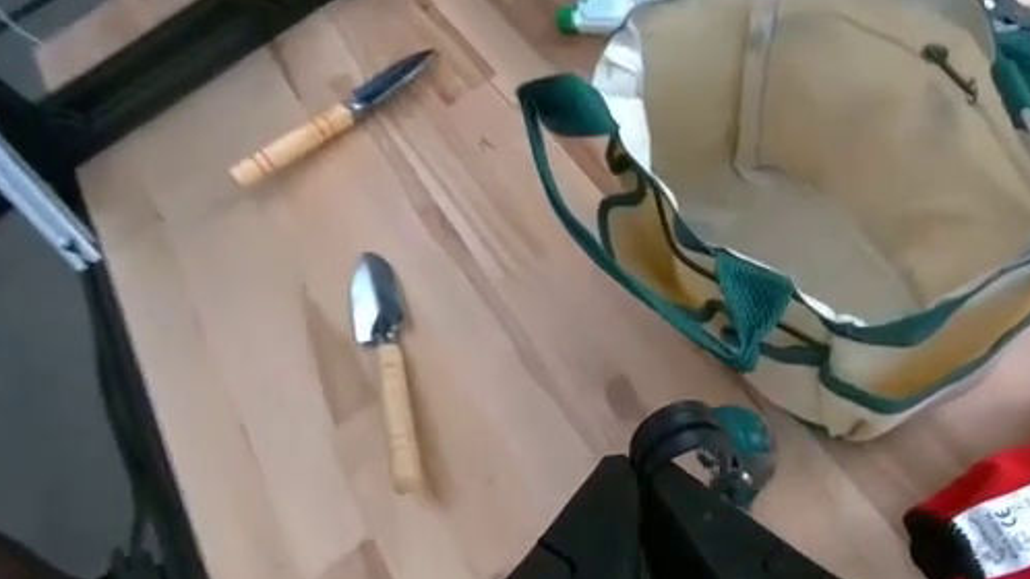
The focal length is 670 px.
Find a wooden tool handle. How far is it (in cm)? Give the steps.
Location: (334, 120)
Endpoints: (236, 179), (350, 112)
Apparent span = √((350 - 236)² + (179 - 112)²) = 132 px
Physical span ≈ 9.4 cm
Distance = focal length × physical span / apparent span = 670 × 9.4 / 132 = 47.7 cm
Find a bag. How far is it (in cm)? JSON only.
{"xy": [840, 222], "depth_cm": 37.7}
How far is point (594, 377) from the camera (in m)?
0.377
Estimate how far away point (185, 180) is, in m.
0.515
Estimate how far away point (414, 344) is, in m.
0.411
